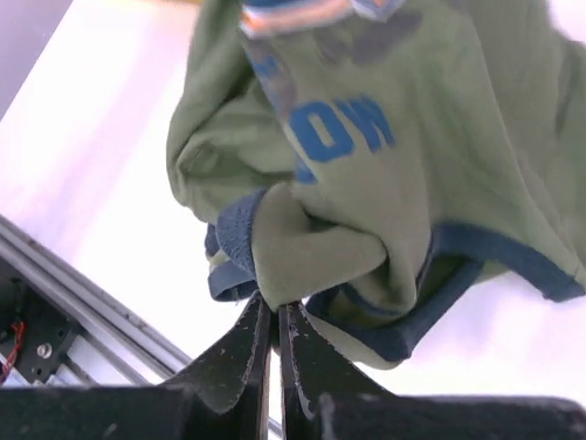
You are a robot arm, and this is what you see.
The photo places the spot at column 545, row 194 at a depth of 0.269m.
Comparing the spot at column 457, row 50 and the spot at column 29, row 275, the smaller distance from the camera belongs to the spot at column 457, row 50.
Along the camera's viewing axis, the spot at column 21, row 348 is 0.436m out.
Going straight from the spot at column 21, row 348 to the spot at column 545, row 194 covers 0.466m.
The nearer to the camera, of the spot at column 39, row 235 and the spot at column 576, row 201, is the spot at column 576, row 201.
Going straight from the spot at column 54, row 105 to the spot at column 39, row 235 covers 0.176m.
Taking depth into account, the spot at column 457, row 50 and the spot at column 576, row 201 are 0.137m apart.
